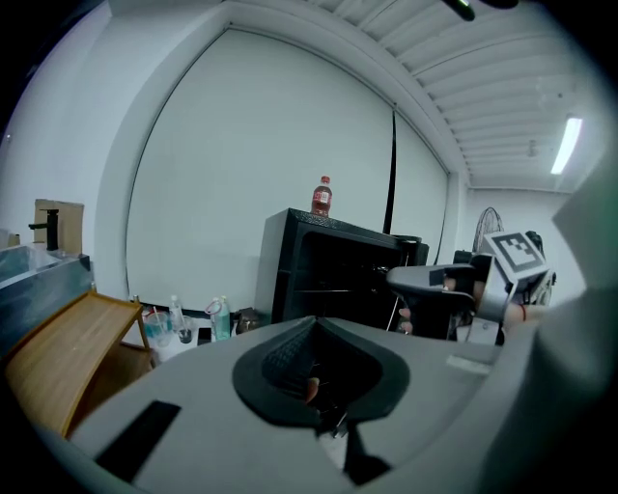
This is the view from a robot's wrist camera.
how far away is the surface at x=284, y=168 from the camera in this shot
Around 73.7 cm
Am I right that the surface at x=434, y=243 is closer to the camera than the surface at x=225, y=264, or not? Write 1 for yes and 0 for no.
0
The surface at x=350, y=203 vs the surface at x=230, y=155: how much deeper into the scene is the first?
Around 34.8 cm
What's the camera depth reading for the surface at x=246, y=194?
Around 67.4 cm
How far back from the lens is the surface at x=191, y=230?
Around 58.1 cm
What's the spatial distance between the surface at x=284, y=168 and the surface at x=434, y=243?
Around 237.4 cm
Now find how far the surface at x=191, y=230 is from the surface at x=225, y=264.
Around 23.8 cm
